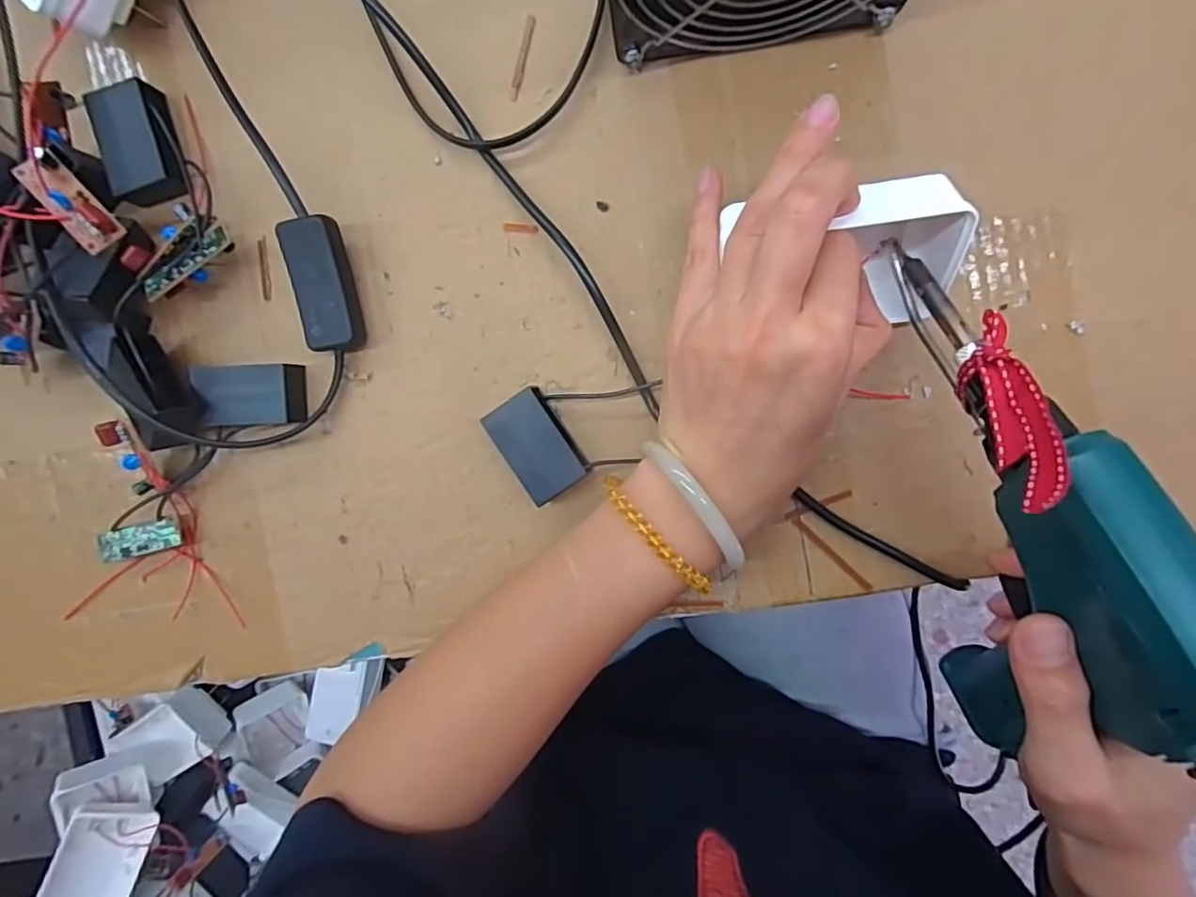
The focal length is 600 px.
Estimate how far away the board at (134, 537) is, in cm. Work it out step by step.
Edges: (98, 550), (181, 530)
Real size ≈ 4.3 cm
Apparent size = √((181 - 98)² + (550 - 530)²) = 85 px
Depth = focal length · real size / apparent size = 600 · 4.3 / 85 = 30.4 cm
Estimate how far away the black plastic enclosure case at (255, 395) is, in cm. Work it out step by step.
Edges: (190, 383), (306, 381)
Real size ≈ 5.6 cm
Apparent size = √((306 - 190)² + (383 - 381)²) = 116 px
Depth = focal length · real size / apparent size = 600 · 5.6 / 116 = 29.0 cm
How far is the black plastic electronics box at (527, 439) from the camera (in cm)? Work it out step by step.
Edges: (505, 401), (567, 490)
Real size ≈ 5.0 cm
Apparent size = √((567 - 505)² + (490 - 401)²) = 108 px
Depth = focal length · real size / apparent size = 600 · 5.0 / 108 = 27.8 cm
